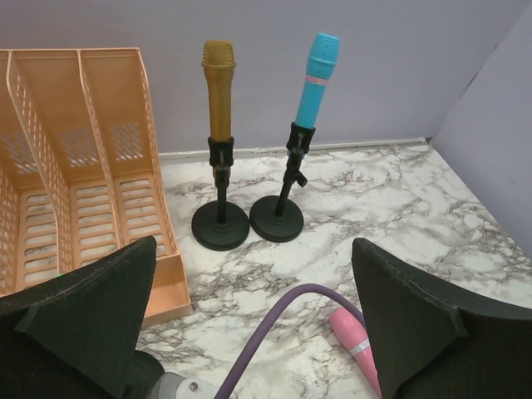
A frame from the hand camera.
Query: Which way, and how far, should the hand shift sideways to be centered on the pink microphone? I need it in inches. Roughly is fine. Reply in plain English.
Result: Compared with the fingertips, the pink microphone sits off to the side by 5 in right.
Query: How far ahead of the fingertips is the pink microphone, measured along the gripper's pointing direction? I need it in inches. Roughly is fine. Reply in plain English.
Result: To be level with the pink microphone, the gripper must still advance 4 in.
